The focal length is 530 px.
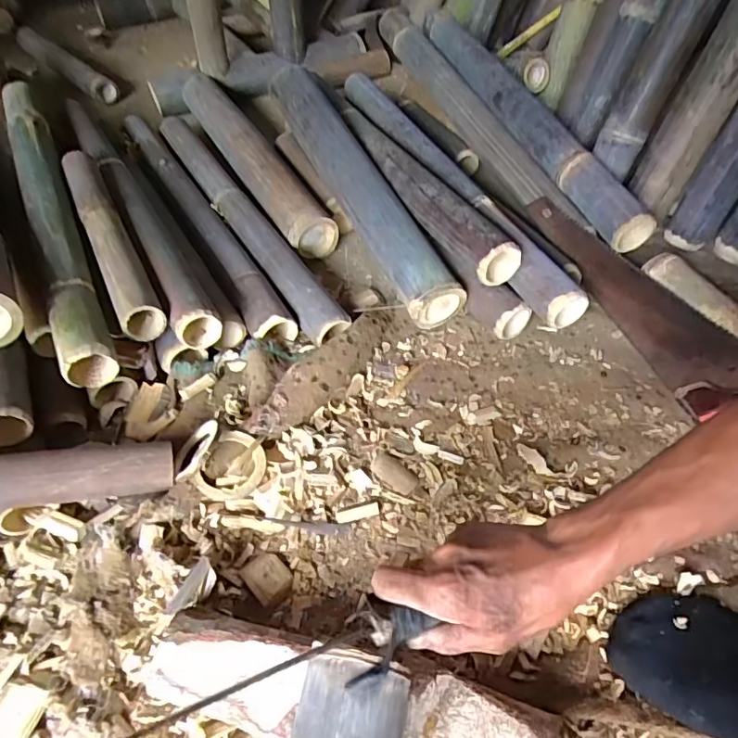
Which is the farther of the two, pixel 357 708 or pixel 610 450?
pixel 610 450

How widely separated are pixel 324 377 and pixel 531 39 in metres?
1.166

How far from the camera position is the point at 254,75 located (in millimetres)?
1134

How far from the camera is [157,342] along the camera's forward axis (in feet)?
2.132

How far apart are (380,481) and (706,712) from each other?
33.4cm

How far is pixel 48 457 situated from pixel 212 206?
0.496 m

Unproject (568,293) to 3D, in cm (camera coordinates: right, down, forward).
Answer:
(24.2, -9.1, 64.7)

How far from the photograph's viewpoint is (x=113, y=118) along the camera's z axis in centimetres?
115.7

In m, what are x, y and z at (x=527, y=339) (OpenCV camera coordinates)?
(0.211, -0.039, 0.715)

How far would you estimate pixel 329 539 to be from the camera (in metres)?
0.542

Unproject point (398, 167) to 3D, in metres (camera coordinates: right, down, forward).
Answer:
(0.043, -0.296, 0.784)

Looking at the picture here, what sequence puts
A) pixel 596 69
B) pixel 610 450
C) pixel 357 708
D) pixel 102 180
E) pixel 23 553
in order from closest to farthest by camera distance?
pixel 357 708
pixel 23 553
pixel 610 450
pixel 102 180
pixel 596 69

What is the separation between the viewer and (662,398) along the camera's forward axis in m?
0.653

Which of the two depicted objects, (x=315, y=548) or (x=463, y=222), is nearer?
(x=315, y=548)

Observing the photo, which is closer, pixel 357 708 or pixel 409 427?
pixel 357 708

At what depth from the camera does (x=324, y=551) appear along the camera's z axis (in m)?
0.535

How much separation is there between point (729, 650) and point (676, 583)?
70mm

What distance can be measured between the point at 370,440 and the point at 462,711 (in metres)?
0.282

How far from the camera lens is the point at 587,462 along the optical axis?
596 mm

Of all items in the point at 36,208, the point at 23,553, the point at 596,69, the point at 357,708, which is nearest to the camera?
the point at 357,708

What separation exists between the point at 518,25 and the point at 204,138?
0.882m

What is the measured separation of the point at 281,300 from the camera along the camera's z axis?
72.3 cm

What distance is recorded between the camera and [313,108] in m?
0.828
